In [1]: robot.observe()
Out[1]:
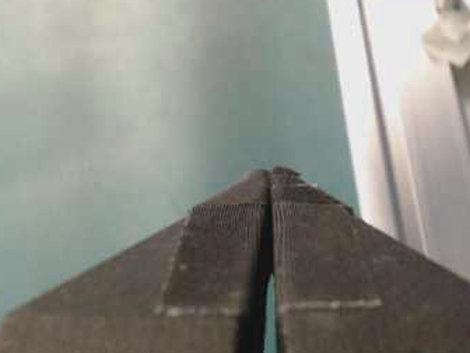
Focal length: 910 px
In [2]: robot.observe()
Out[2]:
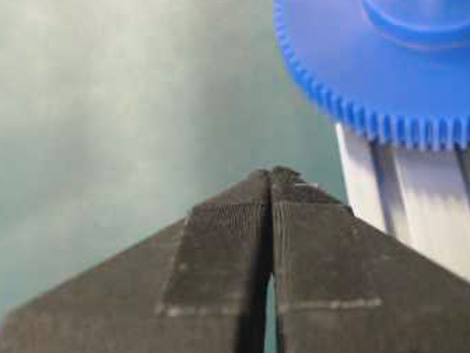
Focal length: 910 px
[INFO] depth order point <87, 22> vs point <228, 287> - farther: point <87, 22>
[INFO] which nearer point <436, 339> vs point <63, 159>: point <436, 339>
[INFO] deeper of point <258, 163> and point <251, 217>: point <258, 163>
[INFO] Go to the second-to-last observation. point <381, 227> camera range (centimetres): 31.8
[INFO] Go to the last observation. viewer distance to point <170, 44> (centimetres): 40.6
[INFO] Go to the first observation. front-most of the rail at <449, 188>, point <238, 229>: point <238, 229>
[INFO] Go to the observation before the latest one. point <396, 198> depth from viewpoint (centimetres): 32.3
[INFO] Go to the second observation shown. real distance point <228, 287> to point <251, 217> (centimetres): 2.9
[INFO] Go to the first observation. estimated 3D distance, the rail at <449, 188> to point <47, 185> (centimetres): 15.6
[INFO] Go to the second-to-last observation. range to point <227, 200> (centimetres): 14.0
